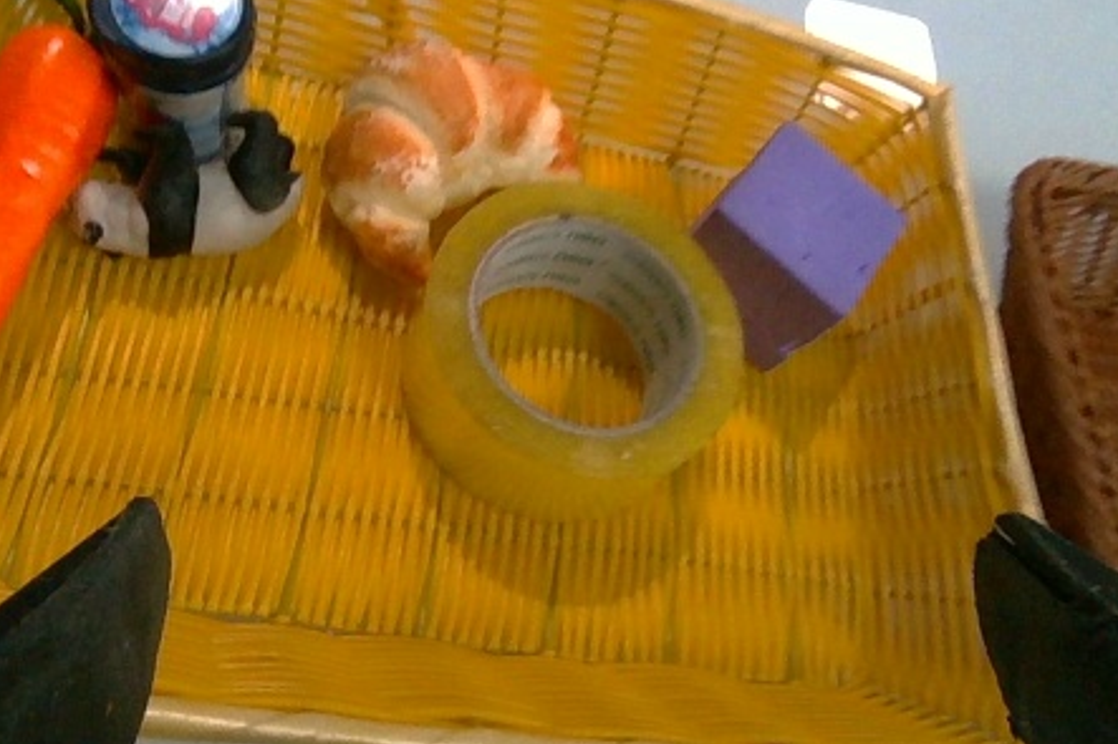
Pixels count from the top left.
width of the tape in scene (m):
0.104
